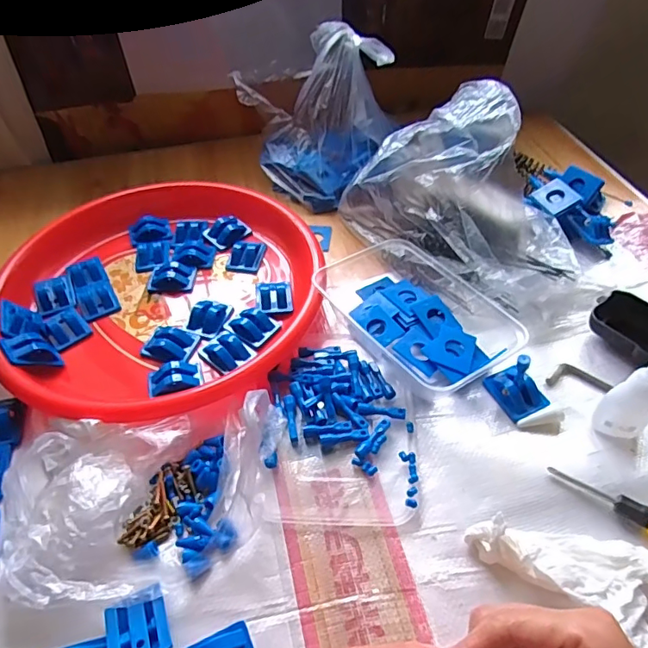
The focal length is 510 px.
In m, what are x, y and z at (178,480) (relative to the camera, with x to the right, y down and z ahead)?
(-0.103, 0.111, 0.366)

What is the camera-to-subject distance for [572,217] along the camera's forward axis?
1.756 ft

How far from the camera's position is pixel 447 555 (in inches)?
13.19

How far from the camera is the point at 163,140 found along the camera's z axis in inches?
28.61

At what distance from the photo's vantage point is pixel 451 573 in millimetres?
327

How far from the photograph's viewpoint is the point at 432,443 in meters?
0.387

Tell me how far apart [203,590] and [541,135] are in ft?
2.246

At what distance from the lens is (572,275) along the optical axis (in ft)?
1.548

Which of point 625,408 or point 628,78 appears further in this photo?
point 628,78

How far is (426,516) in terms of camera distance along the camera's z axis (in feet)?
1.155

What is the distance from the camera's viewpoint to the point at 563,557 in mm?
318

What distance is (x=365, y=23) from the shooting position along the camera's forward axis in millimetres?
699

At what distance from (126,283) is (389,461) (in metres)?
0.316

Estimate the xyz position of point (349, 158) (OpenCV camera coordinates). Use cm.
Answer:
(2.8, -18.5, 57.2)

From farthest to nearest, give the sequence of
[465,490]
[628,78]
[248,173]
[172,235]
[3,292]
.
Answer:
1. [628,78]
2. [248,173]
3. [172,235]
4. [3,292]
5. [465,490]

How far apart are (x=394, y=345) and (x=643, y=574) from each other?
0.228 metres

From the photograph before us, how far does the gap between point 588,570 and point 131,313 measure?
419mm

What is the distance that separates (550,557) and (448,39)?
0.666 meters

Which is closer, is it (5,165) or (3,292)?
(3,292)

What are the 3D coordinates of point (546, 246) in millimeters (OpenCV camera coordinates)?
(215, -75, 497)

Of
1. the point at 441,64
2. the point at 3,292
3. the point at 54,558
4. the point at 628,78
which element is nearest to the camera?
the point at 54,558

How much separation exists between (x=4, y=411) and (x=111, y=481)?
5.21 inches

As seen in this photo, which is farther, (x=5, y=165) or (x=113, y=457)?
(x=5, y=165)
